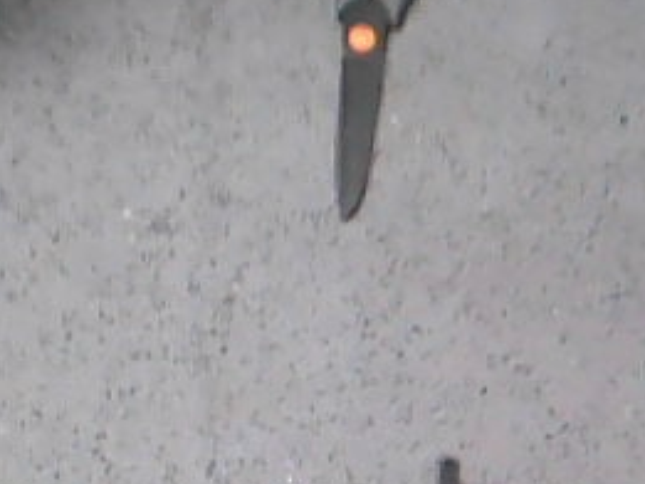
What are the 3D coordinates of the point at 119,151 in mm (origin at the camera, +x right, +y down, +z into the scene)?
(-65, -29, 401)

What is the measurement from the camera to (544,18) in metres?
0.459

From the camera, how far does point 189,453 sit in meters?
0.335

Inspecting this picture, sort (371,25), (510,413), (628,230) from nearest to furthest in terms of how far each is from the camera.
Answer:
(510,413) < (628,230) < (371,25)

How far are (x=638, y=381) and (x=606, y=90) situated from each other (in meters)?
0.125

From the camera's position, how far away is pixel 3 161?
0.395m

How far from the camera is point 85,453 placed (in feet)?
1.093

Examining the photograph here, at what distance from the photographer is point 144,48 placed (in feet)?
1.419

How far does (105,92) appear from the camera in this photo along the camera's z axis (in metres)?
0.417

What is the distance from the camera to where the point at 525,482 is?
33.4 centimetres

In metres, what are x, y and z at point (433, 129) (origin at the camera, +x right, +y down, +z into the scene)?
(0.038, -0.039, 0.417)

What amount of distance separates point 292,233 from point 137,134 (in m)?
0.064

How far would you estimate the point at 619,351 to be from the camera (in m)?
0.363

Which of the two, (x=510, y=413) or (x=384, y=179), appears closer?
(x=510, y=413)

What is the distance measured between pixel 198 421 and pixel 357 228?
0.084 m

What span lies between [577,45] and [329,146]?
109 mm

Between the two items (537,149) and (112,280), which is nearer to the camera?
(112,280)

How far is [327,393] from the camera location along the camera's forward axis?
0.348 metres

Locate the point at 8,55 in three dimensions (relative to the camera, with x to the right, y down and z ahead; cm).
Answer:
(-10.5, -6.3, 42.5)

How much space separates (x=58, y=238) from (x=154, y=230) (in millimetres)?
29

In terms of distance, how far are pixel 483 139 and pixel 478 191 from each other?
0.025 meters

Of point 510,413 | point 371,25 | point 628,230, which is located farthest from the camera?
point 371,25
